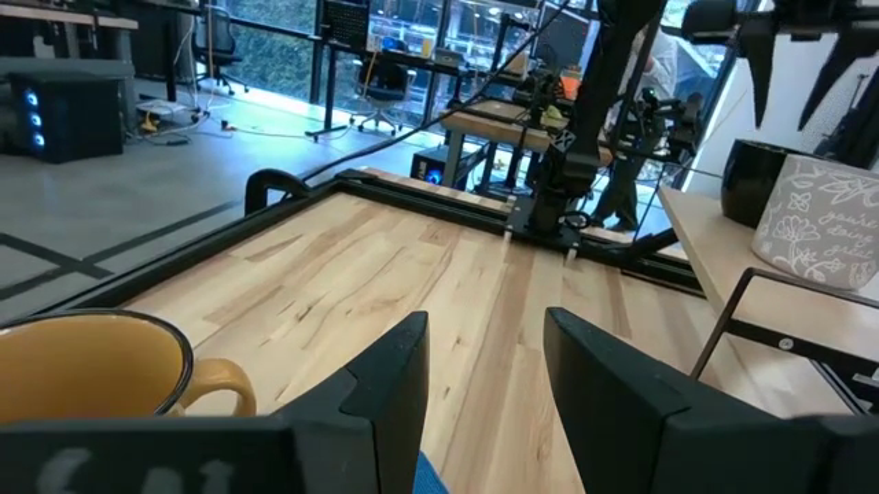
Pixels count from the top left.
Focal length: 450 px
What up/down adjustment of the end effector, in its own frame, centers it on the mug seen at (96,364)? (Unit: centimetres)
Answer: The gripper's vertical error to the mug seen at (96,364), expressed in its own frame, is 9.3 centimetres down.
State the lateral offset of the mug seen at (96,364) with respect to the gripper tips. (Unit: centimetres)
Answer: Roughly 21.2 centimetres to the left for the mug seen at (96,364).
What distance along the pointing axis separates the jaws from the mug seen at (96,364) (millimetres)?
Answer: Looks like 121 millimetres.
